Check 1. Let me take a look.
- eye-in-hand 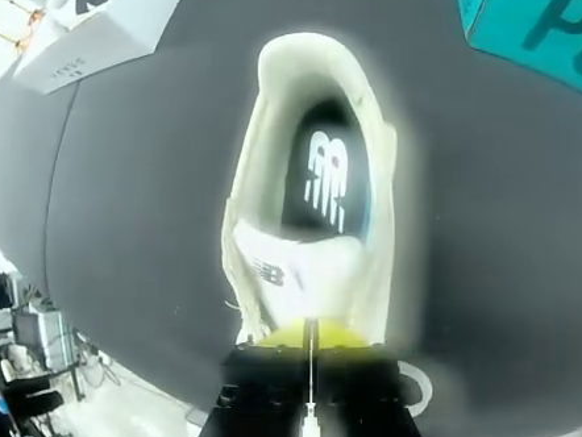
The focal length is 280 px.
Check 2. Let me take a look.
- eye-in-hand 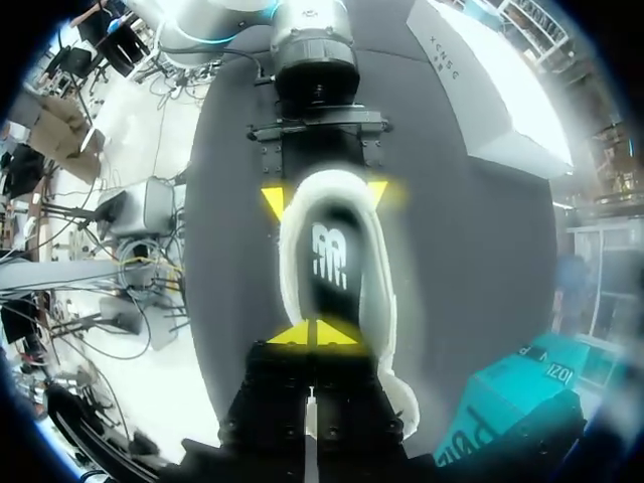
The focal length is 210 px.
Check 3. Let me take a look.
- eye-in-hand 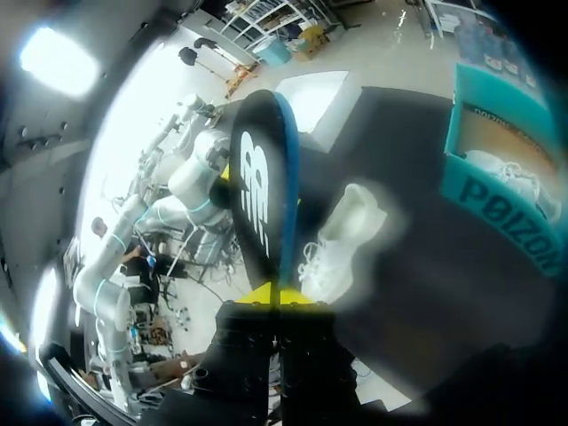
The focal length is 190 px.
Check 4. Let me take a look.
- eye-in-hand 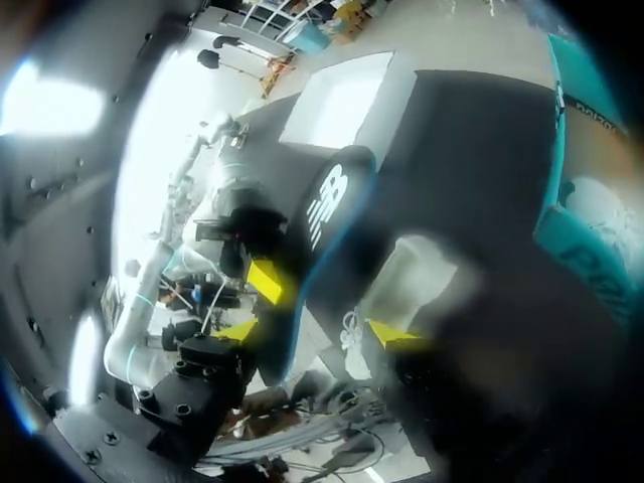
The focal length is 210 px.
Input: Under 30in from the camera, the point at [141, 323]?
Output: Yes.
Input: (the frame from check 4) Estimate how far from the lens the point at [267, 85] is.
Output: It's roughly 146in from the lens.
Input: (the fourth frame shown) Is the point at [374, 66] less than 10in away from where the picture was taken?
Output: No.
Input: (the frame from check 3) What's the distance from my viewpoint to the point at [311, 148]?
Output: Looks like 23in.
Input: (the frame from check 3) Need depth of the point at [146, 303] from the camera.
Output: Approximately 107in.
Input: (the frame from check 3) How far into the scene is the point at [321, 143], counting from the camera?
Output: The camera is 20in from the point at [321, 143].
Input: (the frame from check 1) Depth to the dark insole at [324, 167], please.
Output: That's 6in.
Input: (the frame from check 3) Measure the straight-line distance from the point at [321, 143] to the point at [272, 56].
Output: 142in
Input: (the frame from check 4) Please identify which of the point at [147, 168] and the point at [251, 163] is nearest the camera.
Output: The point at [251, 163] sits closer.
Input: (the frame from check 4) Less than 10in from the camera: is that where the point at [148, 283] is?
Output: No.
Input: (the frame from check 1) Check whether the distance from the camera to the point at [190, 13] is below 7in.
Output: No.
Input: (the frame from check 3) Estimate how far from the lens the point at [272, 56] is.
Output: Close to 105in.
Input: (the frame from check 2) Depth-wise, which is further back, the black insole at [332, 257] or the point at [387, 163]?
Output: The point at [387, 163] is farther.
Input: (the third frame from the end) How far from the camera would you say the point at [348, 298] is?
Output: 7in, roughly.
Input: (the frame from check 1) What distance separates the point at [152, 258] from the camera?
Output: Roughly 10in.
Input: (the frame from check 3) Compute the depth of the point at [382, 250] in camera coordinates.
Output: Estimated at 14in.
